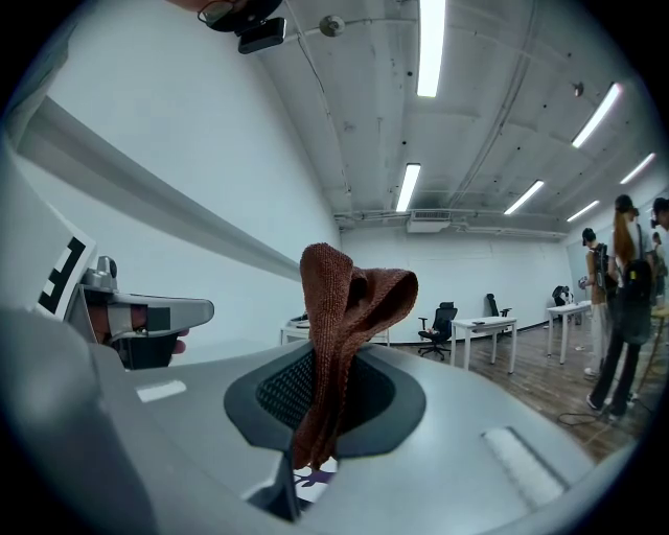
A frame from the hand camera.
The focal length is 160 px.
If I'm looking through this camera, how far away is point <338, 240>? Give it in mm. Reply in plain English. From the viewpoint of this photo, point <338, 240> is 3912 mm away.
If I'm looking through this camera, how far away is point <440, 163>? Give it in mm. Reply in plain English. From the viewpoint of this photo, point <440, 163> is 2159 mm away.
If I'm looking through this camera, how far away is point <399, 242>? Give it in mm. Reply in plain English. From the viewpoint of this photo, point <399, 242> is 3803 mm away.
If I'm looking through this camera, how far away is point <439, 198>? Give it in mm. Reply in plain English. From the viewpoint of this photo, point <439, 198> is 3007 mm away.
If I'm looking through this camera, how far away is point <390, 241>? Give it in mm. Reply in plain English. From the viewpoint of this photo, point <390, 241> is 3875 mm away.
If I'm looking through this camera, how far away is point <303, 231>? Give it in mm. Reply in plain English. From the viewpoint of this photo, point <303, 231> is 1904 mm away.
